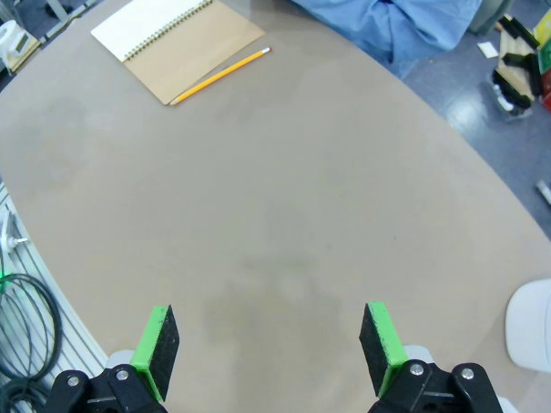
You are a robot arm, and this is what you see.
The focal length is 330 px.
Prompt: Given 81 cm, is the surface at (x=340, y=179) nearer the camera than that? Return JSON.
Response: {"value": true}

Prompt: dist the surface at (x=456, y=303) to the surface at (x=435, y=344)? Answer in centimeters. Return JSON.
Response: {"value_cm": 6.3}

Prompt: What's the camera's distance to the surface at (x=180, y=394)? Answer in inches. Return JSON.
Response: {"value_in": 14.4}

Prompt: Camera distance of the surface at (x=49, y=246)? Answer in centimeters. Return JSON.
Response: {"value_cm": 41.4}

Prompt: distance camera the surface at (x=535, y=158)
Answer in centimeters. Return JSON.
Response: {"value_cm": 140.8}

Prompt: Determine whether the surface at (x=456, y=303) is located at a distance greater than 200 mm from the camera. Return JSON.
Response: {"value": true}

